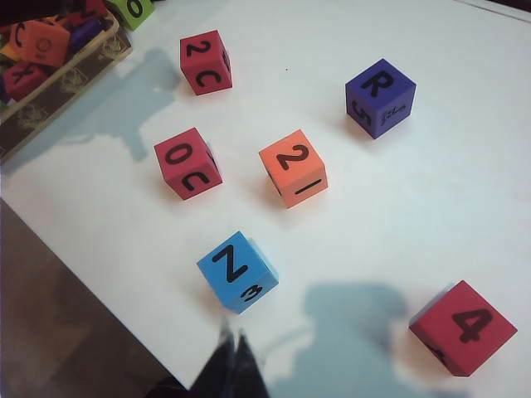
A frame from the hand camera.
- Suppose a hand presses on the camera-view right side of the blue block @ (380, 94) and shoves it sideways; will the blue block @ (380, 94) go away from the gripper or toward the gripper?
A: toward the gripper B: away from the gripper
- A
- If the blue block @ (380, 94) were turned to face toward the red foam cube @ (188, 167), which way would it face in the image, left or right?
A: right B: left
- B
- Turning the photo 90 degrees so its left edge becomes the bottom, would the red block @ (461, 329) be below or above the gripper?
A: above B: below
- A
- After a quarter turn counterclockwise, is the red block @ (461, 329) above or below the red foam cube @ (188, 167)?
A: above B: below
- A
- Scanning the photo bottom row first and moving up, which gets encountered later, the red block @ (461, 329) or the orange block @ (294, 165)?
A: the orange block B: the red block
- A
